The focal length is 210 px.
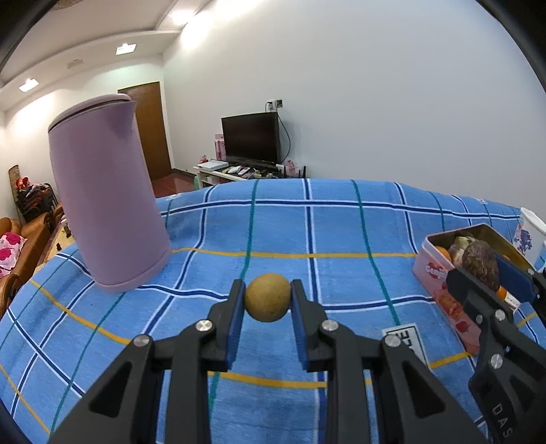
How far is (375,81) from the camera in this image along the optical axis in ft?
3.00

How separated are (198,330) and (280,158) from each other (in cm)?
172.8

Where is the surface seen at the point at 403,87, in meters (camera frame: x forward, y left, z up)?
(0.805, -0.809, 0.866)

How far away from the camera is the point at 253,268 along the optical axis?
0.25m

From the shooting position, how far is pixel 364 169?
1276 millimetres

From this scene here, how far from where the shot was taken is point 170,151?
3811mm

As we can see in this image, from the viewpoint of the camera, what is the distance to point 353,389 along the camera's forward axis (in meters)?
0.05

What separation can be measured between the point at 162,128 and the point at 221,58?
2.41 m

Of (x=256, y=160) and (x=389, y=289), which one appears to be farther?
(x=256, y=160)

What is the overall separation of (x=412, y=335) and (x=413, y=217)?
19.6 centimetres

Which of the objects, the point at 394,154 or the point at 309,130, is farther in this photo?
the point at 309,130

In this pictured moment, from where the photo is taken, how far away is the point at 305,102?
136.1cm

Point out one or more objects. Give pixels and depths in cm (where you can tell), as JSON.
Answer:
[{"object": "dark fruit", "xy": [481, 265]}, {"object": "box", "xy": [432, 270], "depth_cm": 18.0}, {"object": "small round tan fruit", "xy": [268, 298], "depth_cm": 10.2}, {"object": "cloth", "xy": [307, 222], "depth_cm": 28.3}, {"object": "tall lilac kettle", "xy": [106, 208], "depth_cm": 17.7}]

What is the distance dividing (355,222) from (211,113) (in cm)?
266.8

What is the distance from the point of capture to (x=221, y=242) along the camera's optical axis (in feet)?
0.94

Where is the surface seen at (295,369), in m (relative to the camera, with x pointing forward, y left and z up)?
(0.137, -0.022, -0.105)

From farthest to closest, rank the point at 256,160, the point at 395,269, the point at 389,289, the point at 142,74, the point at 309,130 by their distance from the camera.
the point at 142,74, the point at 256,160, the point at 309,130, the point at 395,269, the point at 389,289

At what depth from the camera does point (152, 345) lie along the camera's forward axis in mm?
64
